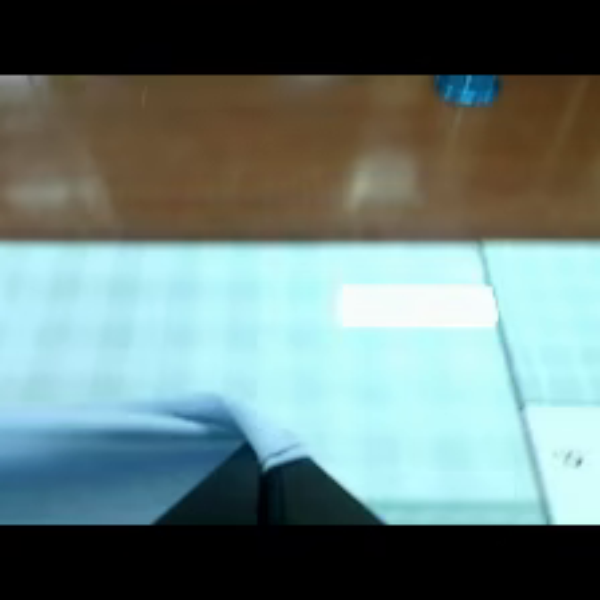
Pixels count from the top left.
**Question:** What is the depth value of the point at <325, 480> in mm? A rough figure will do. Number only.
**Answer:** 155

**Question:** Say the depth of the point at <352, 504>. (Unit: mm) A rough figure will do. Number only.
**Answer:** 143

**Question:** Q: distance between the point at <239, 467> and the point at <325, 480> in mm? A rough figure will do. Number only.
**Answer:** 24

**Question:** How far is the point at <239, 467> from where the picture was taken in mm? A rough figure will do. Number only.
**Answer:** 164

